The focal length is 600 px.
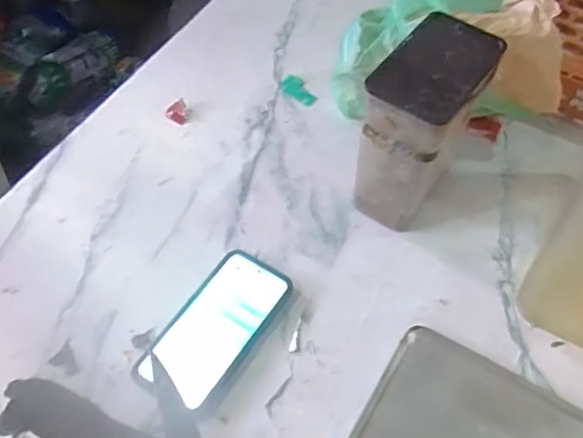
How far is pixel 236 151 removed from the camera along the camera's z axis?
0.74 metres

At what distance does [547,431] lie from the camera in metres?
0.54

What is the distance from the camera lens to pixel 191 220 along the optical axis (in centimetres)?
68.0

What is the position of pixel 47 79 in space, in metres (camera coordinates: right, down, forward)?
(-0.634, -0.364, 1.572)

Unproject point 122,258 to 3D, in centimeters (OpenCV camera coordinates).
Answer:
(-18.1, 4.3, 64.7)

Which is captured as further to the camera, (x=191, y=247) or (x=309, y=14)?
(x=309, y=14)

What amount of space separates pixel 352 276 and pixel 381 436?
0.548 ft

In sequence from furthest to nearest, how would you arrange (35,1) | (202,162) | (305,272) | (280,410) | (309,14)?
(35,1) → (309,14) → (202,162) → (305,272) → (280,410)

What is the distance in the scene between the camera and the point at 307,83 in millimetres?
807

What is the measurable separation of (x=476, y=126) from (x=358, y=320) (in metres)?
0.30

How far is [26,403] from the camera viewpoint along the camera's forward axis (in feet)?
1.82

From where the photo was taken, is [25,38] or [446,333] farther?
[25,38]

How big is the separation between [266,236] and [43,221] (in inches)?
9.75

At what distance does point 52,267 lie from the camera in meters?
0.64

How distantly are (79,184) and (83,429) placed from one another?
0.28m

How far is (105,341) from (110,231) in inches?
5.05

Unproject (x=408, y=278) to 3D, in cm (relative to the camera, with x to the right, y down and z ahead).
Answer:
(12.3, 6.3, 63.6)

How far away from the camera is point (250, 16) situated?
0.88 m

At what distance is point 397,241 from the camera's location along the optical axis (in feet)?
2.17

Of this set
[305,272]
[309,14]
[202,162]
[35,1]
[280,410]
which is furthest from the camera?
[35,1]

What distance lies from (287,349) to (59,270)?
0.843ft

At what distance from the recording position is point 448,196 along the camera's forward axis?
690mm

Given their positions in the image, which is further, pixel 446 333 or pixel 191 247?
pixel 191 247
